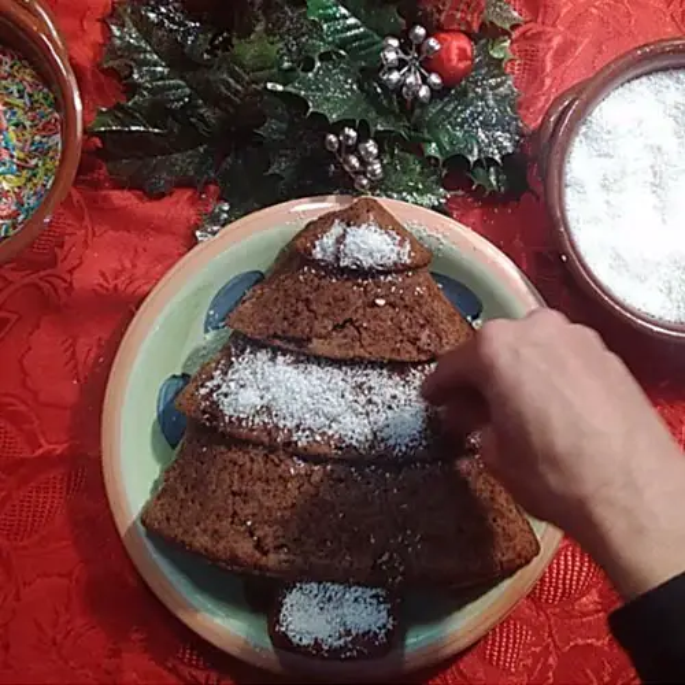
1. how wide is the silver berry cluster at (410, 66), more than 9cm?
No.
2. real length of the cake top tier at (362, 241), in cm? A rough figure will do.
About 8cm.
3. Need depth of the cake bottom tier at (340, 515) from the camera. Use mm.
1070mm, roughly.
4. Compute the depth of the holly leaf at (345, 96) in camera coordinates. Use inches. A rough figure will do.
It's 45in away.
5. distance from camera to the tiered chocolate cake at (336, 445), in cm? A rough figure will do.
About 107cm from the camera.
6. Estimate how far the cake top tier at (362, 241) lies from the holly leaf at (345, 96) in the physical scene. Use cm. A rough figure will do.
It comes to 12cm.
